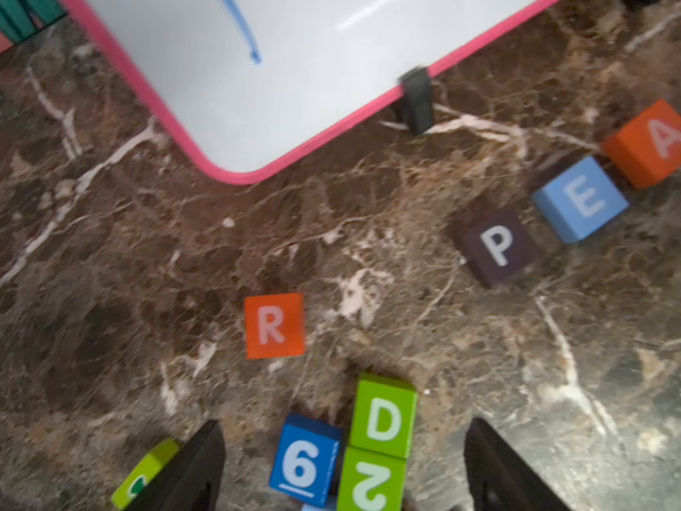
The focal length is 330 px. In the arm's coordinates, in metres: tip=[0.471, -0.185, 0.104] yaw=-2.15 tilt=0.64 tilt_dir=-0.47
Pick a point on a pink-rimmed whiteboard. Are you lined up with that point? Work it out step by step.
Pink-rimmed whiteboard: at (342, 27)
Where the gripper would land if lowered straight down: (355, 383)
Gap right in the image ≈ -0.001 m
Gap up in the image ≈ 0.145 m
Image right, in the arm's axes = (cos(yaw), sin(yaw)) = (cos(-2.15), sin(-2.15)) = (-0.547, -0.837)
Image up, in the arm's axes = (-sin(yaw), cos(yaw)) = (0.837, -0.547)
Move = gap right × image right + gap up × image up = -0.001 × (-0.547, -0.837) + 0.145 × (0.837, -0.547) = (0.122, -0.078) m
New position = tip + move = (0.471, -0.185) + (0.122, -0.078) = (0.593, -0.263) m
Length of the move = √(0.122² + (-0.078)²) = 0.145 m
Lined up (within 0.02 m)? 0.145 ≥ 0.02, so no
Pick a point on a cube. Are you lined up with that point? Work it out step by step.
Cube: at (310, 439)
Where the gripper would land if lowered straight down: (355, 383)
Gap right in the image ≈ -0.022 m
Gap up in the image ≈ -0.024 m
Image right, in the arm's axes = (cos(yaw), sin(yaw)) = (cos(-2.15), sin(-2.15)) = (-0.547, -0.837)
Image up, in the arm's axes = (-sin(yaw), cos(yaw)) = (0.837, -0.547)
Move = gap right × image right + gap up × image up = -0.022 × (-0.547, -0.837) + (-0.024) × (0.837, -0.547) = (-0.008, 0.032) m
New position = tip + move = (0.471, -0.185) + (-0.008, 0.032) = (0.463, -0.153) m
Length of the move = √((-0.008)² + 0.032²) = 0.033 m
Lined up (within 0.02 m)? 0.033 ≥ 0.02, so no
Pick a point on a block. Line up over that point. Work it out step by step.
Block: at (580, 202)
Where the gripper would land if lowered straight down: (355, 383)
Gap right in the image ≈ 0.113 m
Gap up in the image ≈ 0.083 m
Image right, in the arm's axes = (cos(yaw), sin(yaw)) = (cos(-2.15), sin(-2.15)) = (-0.547, -0.837)
Image up, in the arm's axes = (-sin(yaw), cos(yaw)) = (0.837, -0.547)
Move = gap right × image right + gap up × image up = 0.113 × (-0.547, -0.837) + 0.083 × (0.837, -0.547) = (0.008, -0.140) m
New position = tip + move = (0.471, -0.185) + (0.008, -0.140) = (0.479, -0.325) m
Length of the move = √(0.008² + (-0.140)²) = 0.140 m
Already lined up (within 0.02 m)? 0.140 ≥ 0.02, so no
